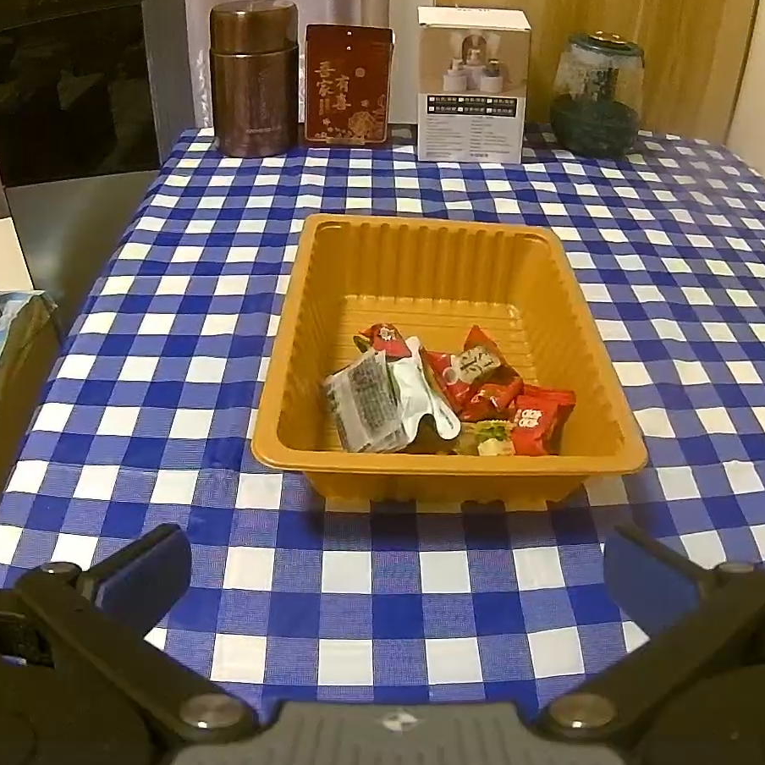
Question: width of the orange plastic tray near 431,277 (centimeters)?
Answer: Approx. 21.5 centimetres.

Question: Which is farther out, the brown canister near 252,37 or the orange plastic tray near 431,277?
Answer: The brown canister.

